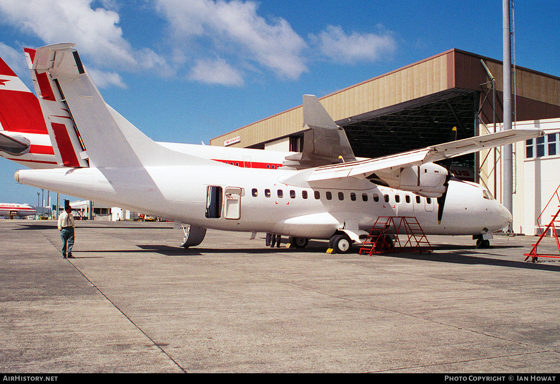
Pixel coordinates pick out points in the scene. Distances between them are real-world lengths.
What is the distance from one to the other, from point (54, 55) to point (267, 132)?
38514 millimetres

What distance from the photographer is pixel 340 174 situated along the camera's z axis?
14.2m

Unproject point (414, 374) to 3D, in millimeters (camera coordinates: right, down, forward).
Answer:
(1161, 1573, 3590)

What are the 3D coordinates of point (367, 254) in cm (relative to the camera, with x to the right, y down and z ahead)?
(309, 222, 1465)

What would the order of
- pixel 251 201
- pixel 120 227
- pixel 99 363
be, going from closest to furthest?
pixel 99 363
pixel 251 201
pixel 120 227

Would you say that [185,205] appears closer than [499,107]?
Yes

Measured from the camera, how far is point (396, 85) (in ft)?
108

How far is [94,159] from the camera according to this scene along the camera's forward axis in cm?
1253

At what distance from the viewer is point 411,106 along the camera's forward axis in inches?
1324

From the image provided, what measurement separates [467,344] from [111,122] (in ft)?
37.3

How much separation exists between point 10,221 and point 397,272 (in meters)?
55.6

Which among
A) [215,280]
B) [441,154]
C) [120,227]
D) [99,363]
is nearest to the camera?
[99,363]

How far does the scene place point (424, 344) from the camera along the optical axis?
4.50 metres

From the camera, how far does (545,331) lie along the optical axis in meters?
5.11

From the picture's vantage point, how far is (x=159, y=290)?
727cm

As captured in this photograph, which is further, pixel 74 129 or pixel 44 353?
pixel 74 129

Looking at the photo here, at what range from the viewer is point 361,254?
48.1 feet

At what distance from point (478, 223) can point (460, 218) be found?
1114 mm

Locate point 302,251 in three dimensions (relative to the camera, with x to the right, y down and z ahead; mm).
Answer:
(848, 2238, 15602)

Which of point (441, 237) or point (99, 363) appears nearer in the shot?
point (99, 363)

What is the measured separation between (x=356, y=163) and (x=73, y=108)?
9.26 meters

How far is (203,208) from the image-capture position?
13555 mm

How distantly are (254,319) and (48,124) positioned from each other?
10.1 metres
